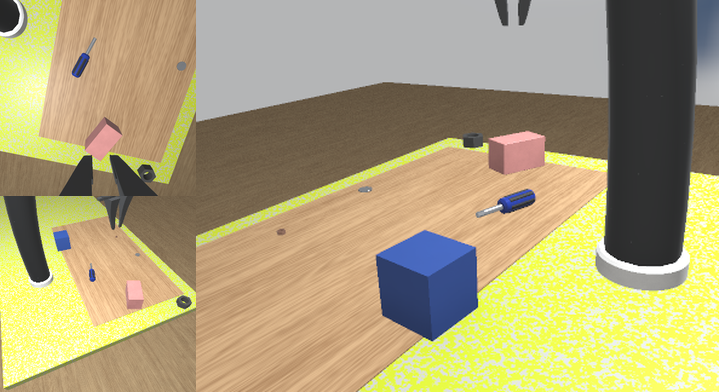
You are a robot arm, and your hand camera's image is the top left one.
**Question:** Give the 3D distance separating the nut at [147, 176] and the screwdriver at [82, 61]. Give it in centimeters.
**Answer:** approx. 35.2 cm

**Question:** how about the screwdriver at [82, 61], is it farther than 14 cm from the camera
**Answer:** yes

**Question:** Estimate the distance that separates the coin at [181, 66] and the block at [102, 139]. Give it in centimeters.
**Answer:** approx. 25.4 cm

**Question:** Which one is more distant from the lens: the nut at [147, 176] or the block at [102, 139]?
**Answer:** the nut

